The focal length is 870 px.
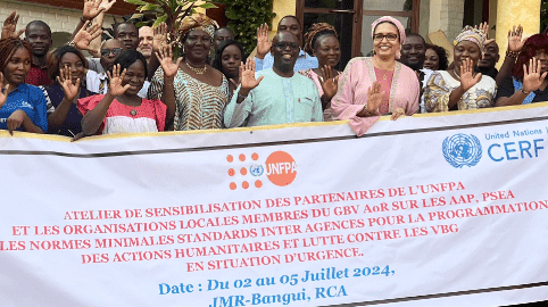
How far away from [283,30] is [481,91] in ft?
4.49

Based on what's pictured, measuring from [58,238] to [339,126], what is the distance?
5.60 ft

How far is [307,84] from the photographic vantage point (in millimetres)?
5232

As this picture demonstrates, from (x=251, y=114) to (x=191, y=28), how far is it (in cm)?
74

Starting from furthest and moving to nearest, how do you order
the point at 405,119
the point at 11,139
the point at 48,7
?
1. the point at 48,7
2. the point at 405,119
3. the point at 11,139

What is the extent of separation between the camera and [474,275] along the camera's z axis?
5.26 meters

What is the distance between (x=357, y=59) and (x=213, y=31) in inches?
97.7

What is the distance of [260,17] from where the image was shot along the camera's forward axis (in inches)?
533

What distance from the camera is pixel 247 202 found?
15.8ft

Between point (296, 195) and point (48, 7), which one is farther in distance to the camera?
point (48, 7)

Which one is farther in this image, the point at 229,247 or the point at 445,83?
the point at 445,83

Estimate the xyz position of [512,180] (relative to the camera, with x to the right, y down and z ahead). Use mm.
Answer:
(1424, 160, 5359)

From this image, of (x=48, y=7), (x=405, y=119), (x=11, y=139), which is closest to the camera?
(x=11, y=139)

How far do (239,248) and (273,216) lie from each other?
264 millimetres

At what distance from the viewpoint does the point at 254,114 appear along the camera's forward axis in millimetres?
5126

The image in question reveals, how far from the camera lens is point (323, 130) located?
16.3ft

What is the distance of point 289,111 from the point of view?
513cm

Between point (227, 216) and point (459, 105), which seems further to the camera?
point (459, 105)

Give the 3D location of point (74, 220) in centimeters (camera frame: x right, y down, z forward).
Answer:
(-104, 35, 444)

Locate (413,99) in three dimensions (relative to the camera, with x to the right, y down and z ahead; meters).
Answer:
(0.85, -0.33, 5.40)

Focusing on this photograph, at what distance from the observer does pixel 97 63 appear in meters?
6.36

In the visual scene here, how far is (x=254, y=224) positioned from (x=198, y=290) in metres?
0.48

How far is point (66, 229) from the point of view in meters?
4.43
